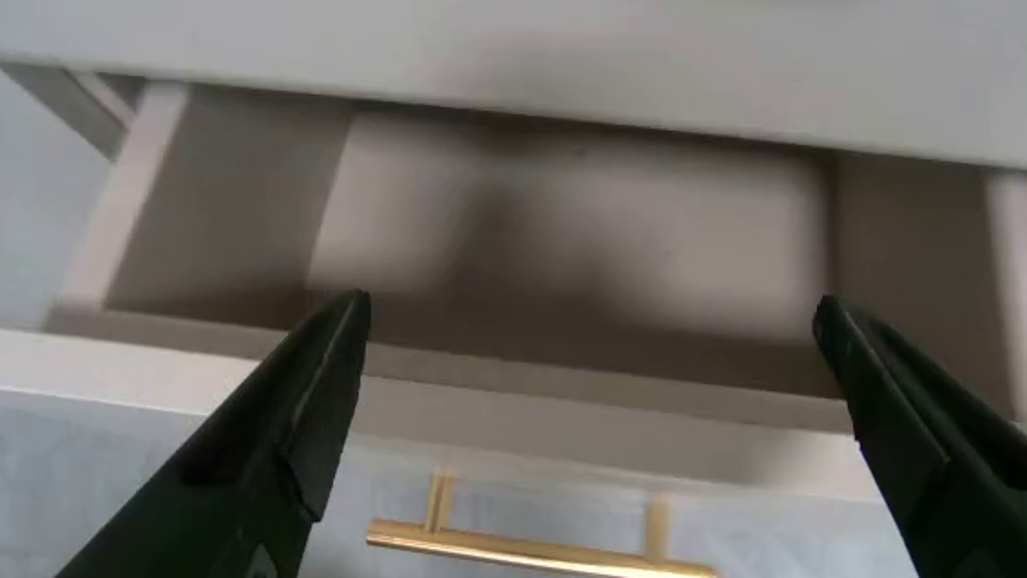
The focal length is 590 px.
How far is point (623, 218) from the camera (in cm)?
38.6
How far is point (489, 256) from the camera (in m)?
0.373
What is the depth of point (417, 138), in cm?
39.4
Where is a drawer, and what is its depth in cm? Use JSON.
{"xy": [614, 260], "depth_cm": 37.5}
